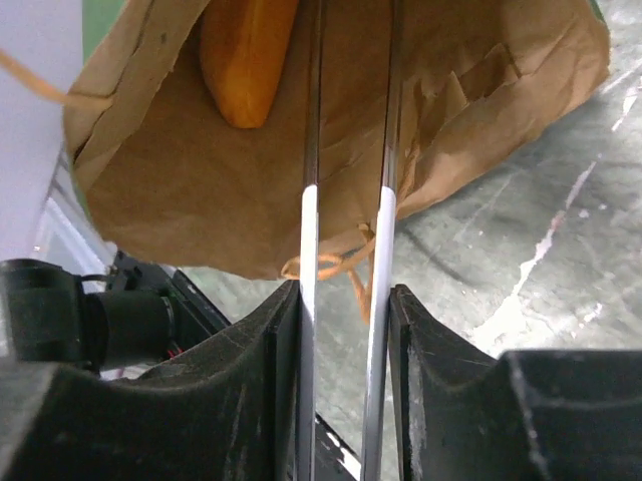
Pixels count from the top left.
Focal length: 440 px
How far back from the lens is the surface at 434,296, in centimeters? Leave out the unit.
24.7
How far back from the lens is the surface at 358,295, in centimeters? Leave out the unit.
27.7
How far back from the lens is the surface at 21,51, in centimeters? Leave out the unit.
47.3
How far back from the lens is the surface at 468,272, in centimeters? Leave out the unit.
23.5
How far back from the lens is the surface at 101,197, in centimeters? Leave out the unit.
20.4
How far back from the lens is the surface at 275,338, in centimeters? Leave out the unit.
10.6
